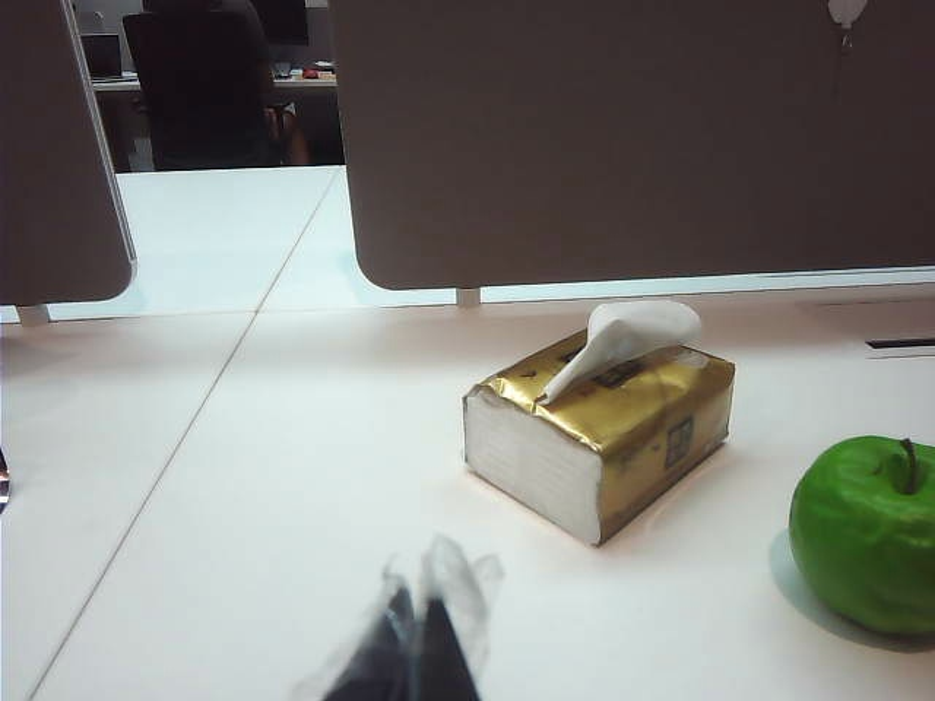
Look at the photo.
The gold tissue box has a width of 13.8 cm.
Relative to the camera, the gold tissue box sits at a depth of 32.2 cm.
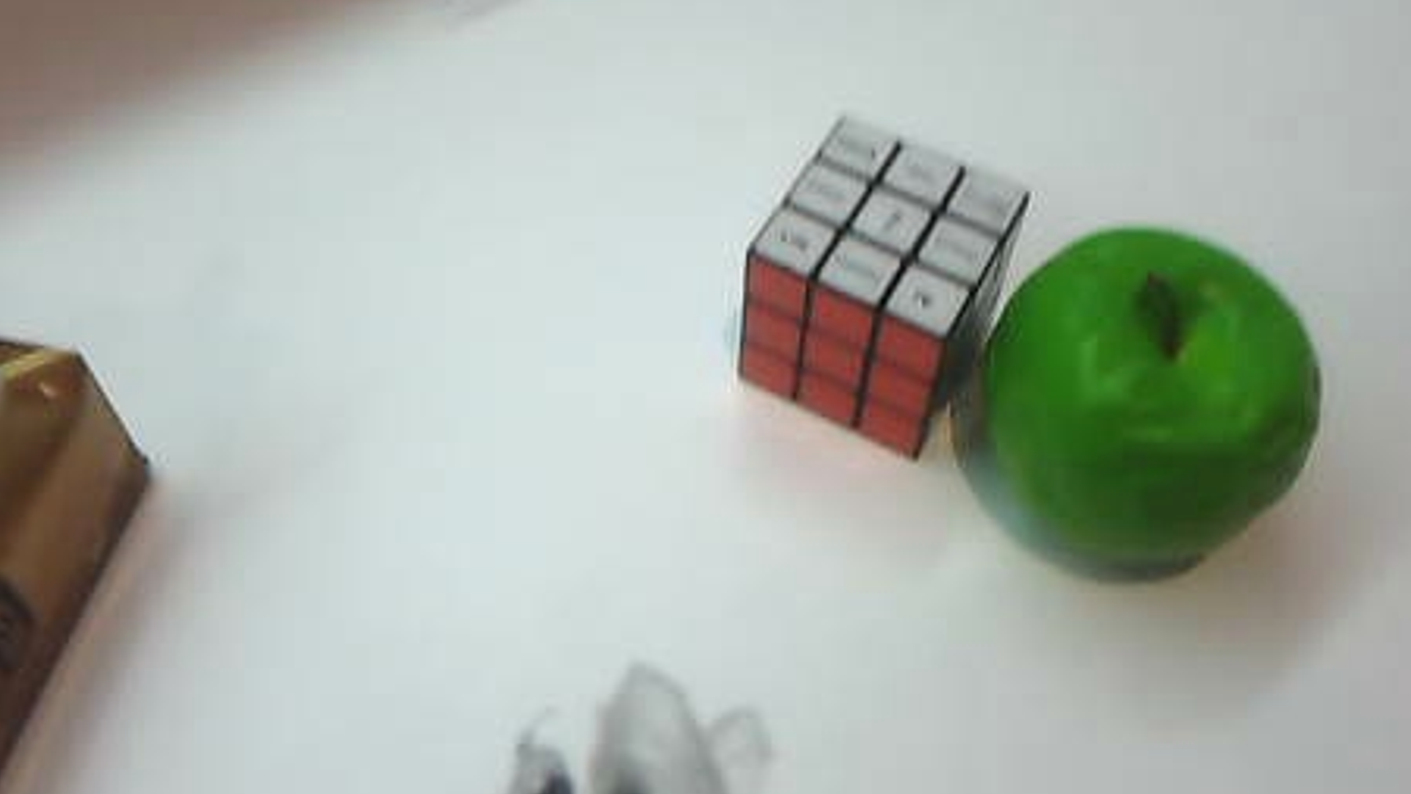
The apple at <1152, 384> has a width of 8.0 cm.
Relative to the camera, the apple at <1152, 384> sits at a depth of 33.0 cm.
